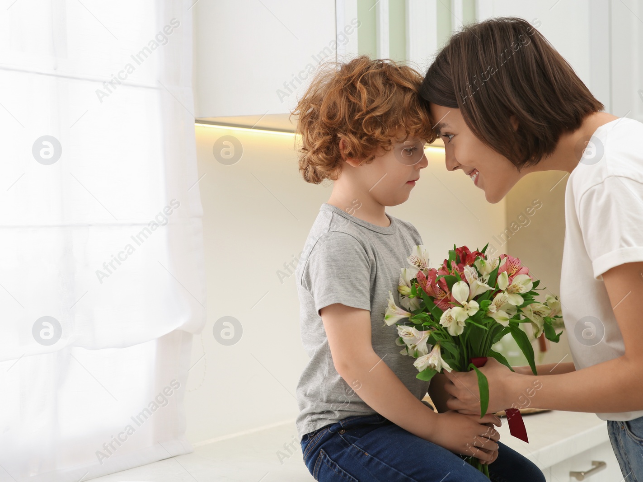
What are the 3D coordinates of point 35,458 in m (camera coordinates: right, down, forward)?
(-0.59, 0.45, 1.20)

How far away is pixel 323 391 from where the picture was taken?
37.9 inches

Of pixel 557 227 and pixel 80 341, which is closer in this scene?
pixel 80 341

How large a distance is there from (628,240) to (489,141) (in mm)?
286

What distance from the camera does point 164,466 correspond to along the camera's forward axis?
1359mm

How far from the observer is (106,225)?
1.32 m

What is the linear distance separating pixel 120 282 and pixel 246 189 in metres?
0.47

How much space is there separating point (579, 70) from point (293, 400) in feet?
4.32

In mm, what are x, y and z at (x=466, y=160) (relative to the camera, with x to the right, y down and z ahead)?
(248, -138, 995)

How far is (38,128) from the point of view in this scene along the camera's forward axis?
3.95 feet

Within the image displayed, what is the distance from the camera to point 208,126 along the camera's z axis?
1566 millimetres

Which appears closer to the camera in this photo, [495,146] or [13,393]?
[495,146]

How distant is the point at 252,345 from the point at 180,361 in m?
0.26

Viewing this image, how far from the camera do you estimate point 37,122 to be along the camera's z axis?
1205 millimetres

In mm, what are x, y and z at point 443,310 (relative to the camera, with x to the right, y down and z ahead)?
(185, 105, 882)

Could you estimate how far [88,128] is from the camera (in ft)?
4.23

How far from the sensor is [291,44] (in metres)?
1.43

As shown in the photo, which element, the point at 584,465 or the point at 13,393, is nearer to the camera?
the point at 13,393

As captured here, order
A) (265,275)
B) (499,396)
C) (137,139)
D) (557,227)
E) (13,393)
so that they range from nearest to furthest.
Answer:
1. (499,396)
2. (13,393)
3. (137,139)
4. (265,275)
5. (557,227)

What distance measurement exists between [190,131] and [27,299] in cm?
55

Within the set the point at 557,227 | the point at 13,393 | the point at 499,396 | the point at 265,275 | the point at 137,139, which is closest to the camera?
the point at 499,396

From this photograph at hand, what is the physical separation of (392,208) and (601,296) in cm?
120

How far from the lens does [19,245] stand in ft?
3.84
